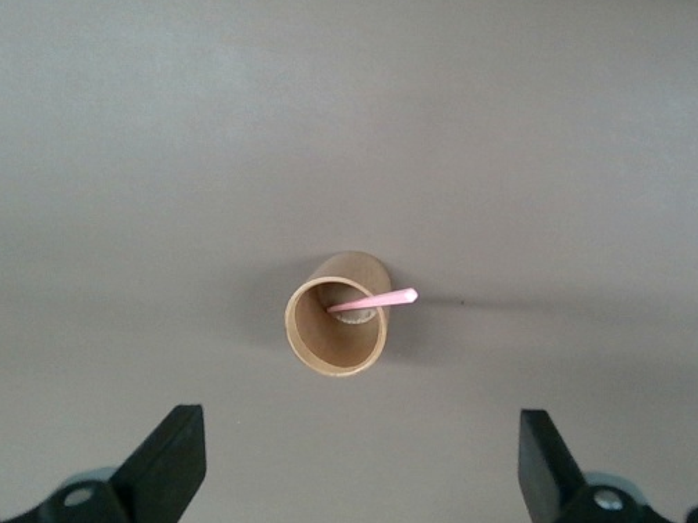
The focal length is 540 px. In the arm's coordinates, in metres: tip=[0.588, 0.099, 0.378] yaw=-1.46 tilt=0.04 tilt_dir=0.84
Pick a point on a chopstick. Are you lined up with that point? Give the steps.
Chopstick: pixel (371, 303)
Spot straight below the gripper: (397, 252)
Error right in the picture ≈ -0.016 m
Error up in the picture ≈ -0.019 m
Picture right, in the arm's axes = (cos(yaw), sin(yaw)) = (cos(-1.46), sin(-1.46)) = (0.111, -0.994)
Picture up, in the arm's axes = (-sin(yaw), cos(yaw)) = (0.994, 0.111)
Move = error right × picture right + error up × picture up = -0.016 × (0.111, -0.994) + (-0.019) × (0.994, 0.111) = (-0.021, 0.014) m
Target = tip + move = (0.588, 0.099) + (-0.021, 0.014) = (0.567, 0.113) m
Distance to move = √((-0.021)² + 0.014²) = 0.025 m
Lined up (within 0.02 m)? 0.025 ≥ 0.02, so no
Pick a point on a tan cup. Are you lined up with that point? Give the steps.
Tan cup: pixel (337, 332)
Spot straight below the gripper: (397, 252)
Error right in the picture ≈ -0.057 m
Error up in the picture ≈ -0.070 m
Picture right, in the arm's axes = (cos(yaw), sin(yaw)) = (cos(-1.46), sin(-1.46)) = (0.111, -0.994)
Picture up, in the arm's axes = (-sin(yaw), cos(yaw)) = (0.994, 0.111)
Move = error right × picture right + error up × picture up = -0.057 × (0.111, -0.994) + (-0.070) × (0.994, 0.111) = (-0.076, 0.049) m
Target = tip + move = (0.588, 0.099) + (-0.076, 0.049) = (0.512, 0.148) m
Distance to move = √((-0.076)² + 0.049²) = 0.090 m
Lined up (within 0.02 m)? 0.090 ≥ 0.02, so no
